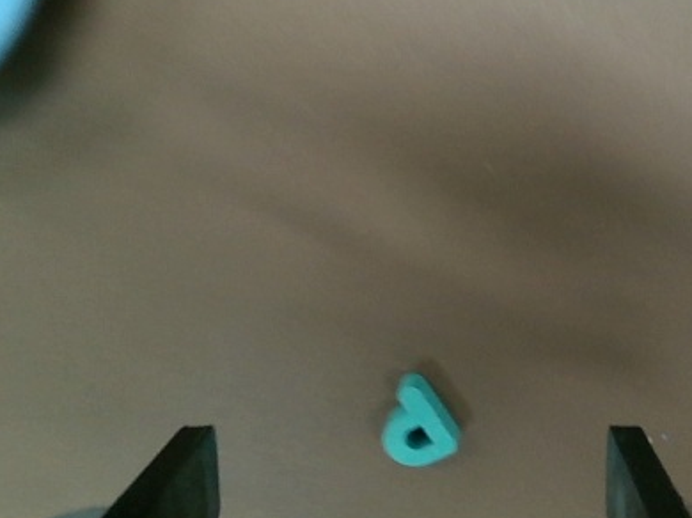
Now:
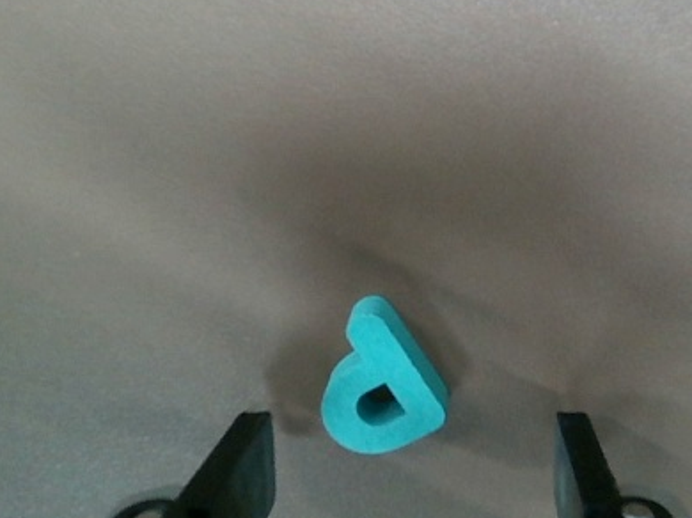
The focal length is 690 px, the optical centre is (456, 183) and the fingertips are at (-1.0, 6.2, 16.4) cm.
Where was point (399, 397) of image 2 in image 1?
[429, 434]
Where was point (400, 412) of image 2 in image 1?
[429, 442]
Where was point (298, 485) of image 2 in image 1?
[366, 481]
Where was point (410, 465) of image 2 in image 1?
[435, 473]
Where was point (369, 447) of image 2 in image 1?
[410, 462]
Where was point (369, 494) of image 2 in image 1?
[410, 489]
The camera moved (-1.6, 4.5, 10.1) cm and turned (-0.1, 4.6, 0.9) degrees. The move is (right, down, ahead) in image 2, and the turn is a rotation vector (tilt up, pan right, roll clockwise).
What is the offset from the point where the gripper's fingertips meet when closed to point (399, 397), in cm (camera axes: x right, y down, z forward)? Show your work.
In image 1: (429, 434)
Lens distortion: small
Without the rotation = (429, 434) rotated by (0.1, -4.6, -0.9) degrees = (377, 435)
Parallax in y = 435 - 397 = 38 px
Pixels from centre = 435 - 183 = 252 px
Depth = (focal length · move down - pixels from centre · move ahead) / parallax = (690 · 4.5 - 252 · 10.1) / 38 = (3105 - 2545.2) / 38 = 559.8 / 38 = 14.7 cm
Right of the camera = (x - centre x) · depth / focal length = (399 - 456) · 14.7 / 690 = -1.2 cm
Down from the camera = (y - centre y) · depth / focal length = (397 - 183) · 14.7 / 690 = 4.6 cm
From the fingertips = (right, down, depth) - fingertips = (-1.2, 4.6, 14.7) - (-1.0, 6.2, 16.4) = (-0.2, -1.6, -1.7) cm
Between the fingers? no
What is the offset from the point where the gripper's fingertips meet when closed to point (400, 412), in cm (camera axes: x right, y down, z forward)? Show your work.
In image 1: (429, 442)
Lens distortion: small
Without the rotation = (429, 442) rotated by (0.1, -4.6, -0.9) degrees = (377, 443)
Parallax in y = 443 - 412 = 31 px
Pixels from centre = 443 - 183 = 260 px
Depth = (focal length · move down - pixels from centre · move ahead) / parallax = (690 · 4.5 - 260 · 10.1) / 31 = (3105 - 2626) / 31 = 479 / 31 = 15.5 cm
Right of the camera = (x - centre x) · depth / focal length = (400 - 456) · 15.5 / 690 = -1.3 cm
Down from the camera = (y - centre y) · depth / focal length = (412 - 183) · 15.5 / 690 = 5.1 cm
From the fingertips = (right, down, depth) - fingertips = (-1.3, 5.1, 15.5) - (-1.0, 6.2, 16.4) = (-0.3, -1.1, -0.9) cm
Between the fingers? maybe
